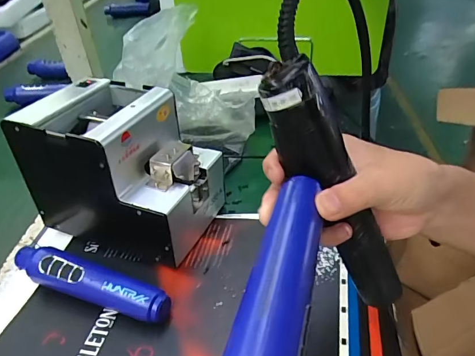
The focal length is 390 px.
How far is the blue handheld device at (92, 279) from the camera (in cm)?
38.6
